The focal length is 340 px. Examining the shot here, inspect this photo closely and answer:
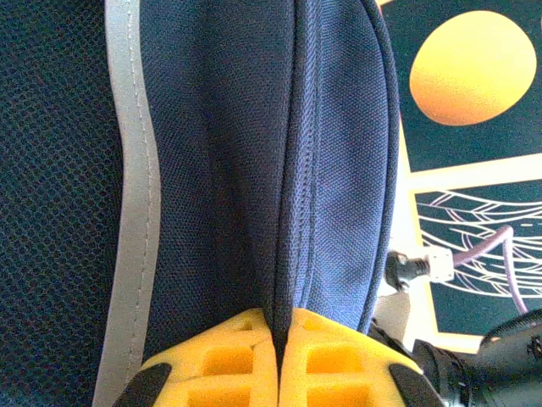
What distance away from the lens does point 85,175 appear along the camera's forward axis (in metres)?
0.10

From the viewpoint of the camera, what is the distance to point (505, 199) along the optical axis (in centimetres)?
57.5

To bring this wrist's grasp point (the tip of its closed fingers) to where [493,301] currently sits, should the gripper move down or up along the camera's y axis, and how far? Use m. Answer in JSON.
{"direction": "down", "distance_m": 0.148}

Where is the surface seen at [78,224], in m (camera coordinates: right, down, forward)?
(-0.055, 0.005, 0.095)

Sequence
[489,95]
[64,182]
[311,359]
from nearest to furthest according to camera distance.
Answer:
[311,359] → [64,182] → [489,95]

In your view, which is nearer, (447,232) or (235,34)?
(235,34)

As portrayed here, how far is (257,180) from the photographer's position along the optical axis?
87mm

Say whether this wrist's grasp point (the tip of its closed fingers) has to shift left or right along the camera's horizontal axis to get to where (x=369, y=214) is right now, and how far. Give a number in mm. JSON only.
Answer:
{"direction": "right", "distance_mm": 30}

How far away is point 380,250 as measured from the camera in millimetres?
108

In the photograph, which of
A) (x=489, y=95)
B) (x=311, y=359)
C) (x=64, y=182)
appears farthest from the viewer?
(x=489, y=95)

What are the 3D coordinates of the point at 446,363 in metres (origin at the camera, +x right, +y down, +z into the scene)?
(0.126, 0.112, 0.236)

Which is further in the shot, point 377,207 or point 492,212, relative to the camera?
point 492,212

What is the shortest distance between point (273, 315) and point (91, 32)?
0.10 meters

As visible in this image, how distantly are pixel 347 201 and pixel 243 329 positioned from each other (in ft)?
0.16

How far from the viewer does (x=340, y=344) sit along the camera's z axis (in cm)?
7.1

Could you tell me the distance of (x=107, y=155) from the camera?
100 mm

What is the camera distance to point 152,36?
0.345ft

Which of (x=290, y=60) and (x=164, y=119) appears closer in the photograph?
(x=290, y=60)

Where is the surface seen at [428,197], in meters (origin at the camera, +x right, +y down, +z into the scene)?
(0.303, -0.016, 0.634)

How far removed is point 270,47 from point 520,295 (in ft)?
2.35

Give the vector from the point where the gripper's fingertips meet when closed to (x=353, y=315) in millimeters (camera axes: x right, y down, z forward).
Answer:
(26, 1, 14)

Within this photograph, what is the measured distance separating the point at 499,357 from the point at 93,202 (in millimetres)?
253

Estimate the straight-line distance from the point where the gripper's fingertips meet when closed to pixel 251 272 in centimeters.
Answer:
1.7

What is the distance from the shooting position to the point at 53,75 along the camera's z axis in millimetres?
103

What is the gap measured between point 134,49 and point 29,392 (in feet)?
0.32

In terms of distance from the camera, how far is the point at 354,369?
2.62 inches

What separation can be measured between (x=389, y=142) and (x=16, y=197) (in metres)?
0.11
